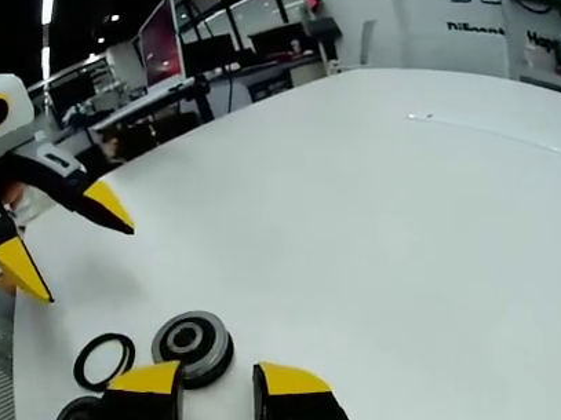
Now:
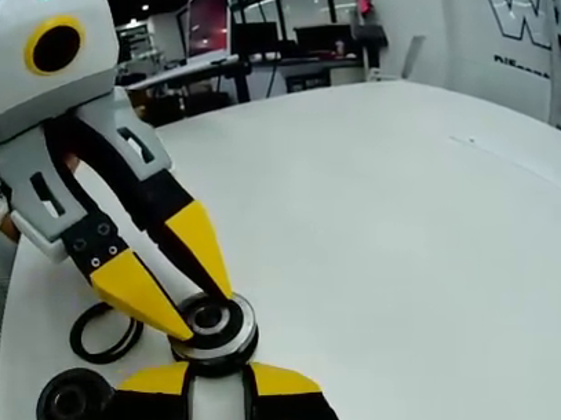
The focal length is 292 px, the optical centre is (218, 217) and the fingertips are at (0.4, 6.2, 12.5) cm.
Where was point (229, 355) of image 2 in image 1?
[206, 369]
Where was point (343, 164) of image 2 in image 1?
[304, 167]
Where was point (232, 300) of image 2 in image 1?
[205, 319]
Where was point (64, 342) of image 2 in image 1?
[69, 377]
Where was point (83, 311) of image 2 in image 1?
[83, 348]
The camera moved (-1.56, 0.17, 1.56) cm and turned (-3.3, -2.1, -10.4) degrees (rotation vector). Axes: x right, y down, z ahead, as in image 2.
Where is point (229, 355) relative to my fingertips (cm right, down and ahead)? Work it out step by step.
Same point in image 1: (206, 369)
Lens distortion: too large to triangulate
Estimated depth ≈ 11.4 cm
Right of the camera ≈ 0.5 cm
Down from the camera ≈ 5.9 cm
Offset = (right, down, depth) − fingertips = (0.5, 5.9, 11.4) − (0.4, 6.2, 12.5) = (0.1, -0.3, -1.1) cm
If I closed now, would that point be between the fingertips? yes
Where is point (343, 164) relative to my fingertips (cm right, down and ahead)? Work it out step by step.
Same point in image 1: (304, 167)
Lens distortion: too large to triangulate
Estimated depth ≈ 28.2 cm
Right of the camera ≈ 13.1 cm
Down from the camera ≈ -5.6 cm
Offset = (right, down, depth) − fingertips = (13.1, -5.6, 28.2) − (0.4, 6.2, 12.5) = (12.7, -11.8, 15.7) cm
If I closed now, would that point be between the fingertips? no
